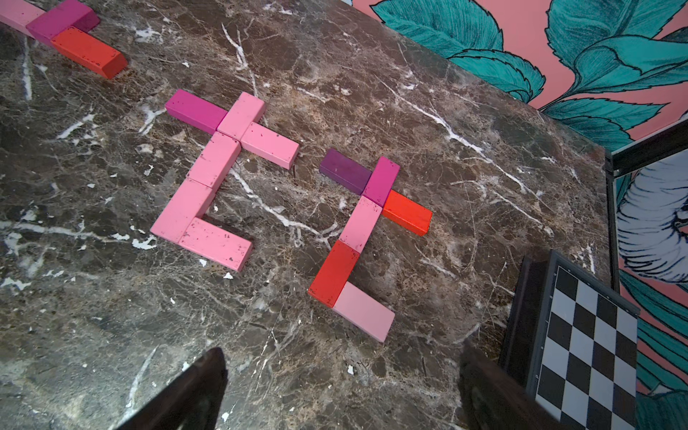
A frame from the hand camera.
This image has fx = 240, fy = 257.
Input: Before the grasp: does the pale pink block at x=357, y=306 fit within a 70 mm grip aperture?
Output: yes
